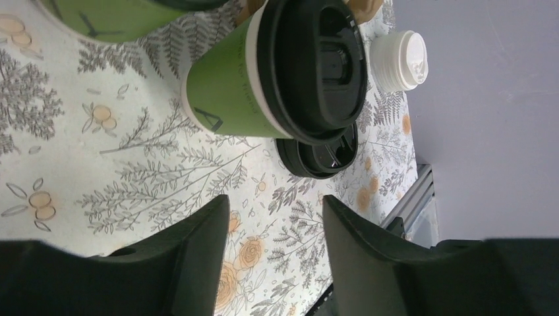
Input: Is the green cup seen at (274, 85) still farther away than 70 millimeters along the line the tool tip is pointing? (yes/no)
Output: no
Input: What's the horizontal offset of the green cup seen at (274, 85) from the tool tip in this view?
Output: left: 1 millimeter
